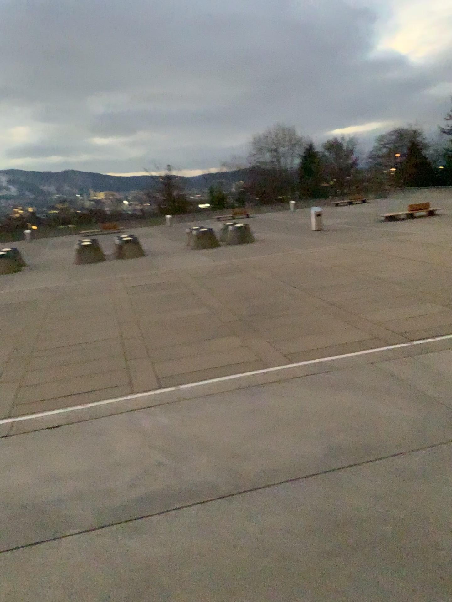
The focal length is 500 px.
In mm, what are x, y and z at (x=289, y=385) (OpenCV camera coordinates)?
(536, 758, 4156)

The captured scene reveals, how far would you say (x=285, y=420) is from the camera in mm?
3498

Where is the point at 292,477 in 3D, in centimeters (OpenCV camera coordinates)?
(37, 102, 280)

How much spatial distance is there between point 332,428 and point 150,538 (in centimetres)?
143

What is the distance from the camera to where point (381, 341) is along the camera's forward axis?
4.90m

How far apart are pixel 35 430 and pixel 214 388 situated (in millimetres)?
1443

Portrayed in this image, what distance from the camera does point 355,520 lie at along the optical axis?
2.39 m

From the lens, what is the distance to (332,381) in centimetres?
413

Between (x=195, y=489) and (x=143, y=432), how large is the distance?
0.88 metres

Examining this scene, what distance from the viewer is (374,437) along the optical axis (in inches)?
123

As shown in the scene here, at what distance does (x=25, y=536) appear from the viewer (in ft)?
8.28

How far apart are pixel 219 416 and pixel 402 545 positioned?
67.3 inches

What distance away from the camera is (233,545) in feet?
7.59

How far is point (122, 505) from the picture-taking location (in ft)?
8.85

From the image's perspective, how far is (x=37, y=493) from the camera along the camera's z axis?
2891 millimetres

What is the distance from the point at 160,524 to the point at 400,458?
1389mm

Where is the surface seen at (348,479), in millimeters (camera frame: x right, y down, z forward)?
(669, 1006, 2715)
